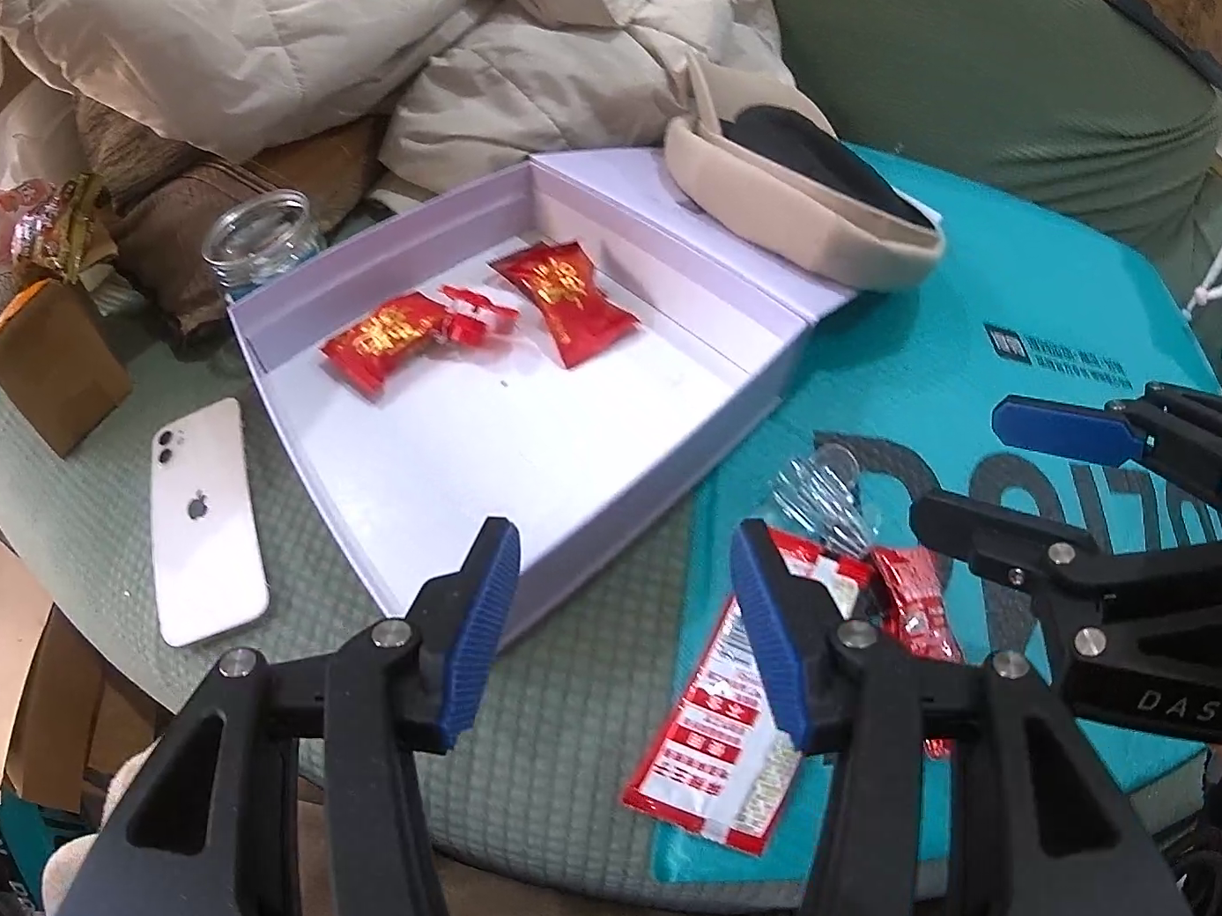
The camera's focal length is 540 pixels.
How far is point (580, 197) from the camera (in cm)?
33.1
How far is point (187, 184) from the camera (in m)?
0.281
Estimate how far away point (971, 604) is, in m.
0.217
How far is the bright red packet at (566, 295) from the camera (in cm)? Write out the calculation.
Actual size ≈ 7.5 cm
Opposite edges: (530, 247), (605, 348)
Apparent size = √((605 - 530)² + (348 - 247)²) = 126 px
Depth = focal length × actual size / apparent size = 540 × 7.5 / 126 = 32.1 cm
